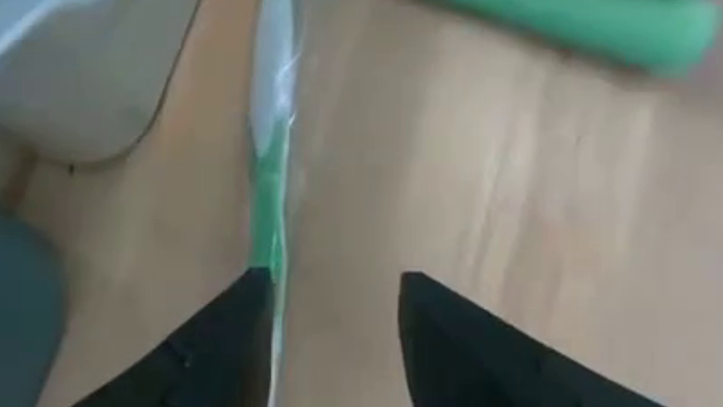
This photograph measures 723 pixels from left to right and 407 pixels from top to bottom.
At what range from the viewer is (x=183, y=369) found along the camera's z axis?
2.60 inches

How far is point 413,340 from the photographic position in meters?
0.10

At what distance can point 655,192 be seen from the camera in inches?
6.97

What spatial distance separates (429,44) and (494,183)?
1.91 inches

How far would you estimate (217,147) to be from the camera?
0.18 m

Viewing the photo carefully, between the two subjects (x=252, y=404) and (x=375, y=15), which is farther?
(x=375, y=15)

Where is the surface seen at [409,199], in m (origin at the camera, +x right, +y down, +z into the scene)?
(0.013, -0.001, 0.177)

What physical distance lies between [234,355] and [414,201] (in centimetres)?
11.2

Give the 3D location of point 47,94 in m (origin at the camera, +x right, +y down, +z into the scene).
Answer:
(-0.070, -0.024, 0.123)

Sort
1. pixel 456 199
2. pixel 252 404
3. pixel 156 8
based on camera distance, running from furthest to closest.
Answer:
pixel 456 199 > pixel 156 8 > pixel 252 404

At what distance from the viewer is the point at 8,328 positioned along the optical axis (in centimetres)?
12.6

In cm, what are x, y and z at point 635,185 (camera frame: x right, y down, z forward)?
(7.7, -0.5, 17.7)

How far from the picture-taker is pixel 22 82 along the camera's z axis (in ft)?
0.37

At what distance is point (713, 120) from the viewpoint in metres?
0.18

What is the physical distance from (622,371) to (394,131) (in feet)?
0.30

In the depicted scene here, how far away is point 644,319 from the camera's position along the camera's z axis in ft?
0.55

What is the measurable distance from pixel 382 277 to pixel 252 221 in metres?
0.04

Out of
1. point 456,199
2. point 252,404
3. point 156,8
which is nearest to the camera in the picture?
point 252,404

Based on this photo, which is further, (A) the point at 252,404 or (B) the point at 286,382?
(B) the point at 286,382

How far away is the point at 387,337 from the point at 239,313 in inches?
3.55

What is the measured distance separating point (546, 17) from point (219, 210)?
0.11 meters

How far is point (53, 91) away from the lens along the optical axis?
0.405 feet
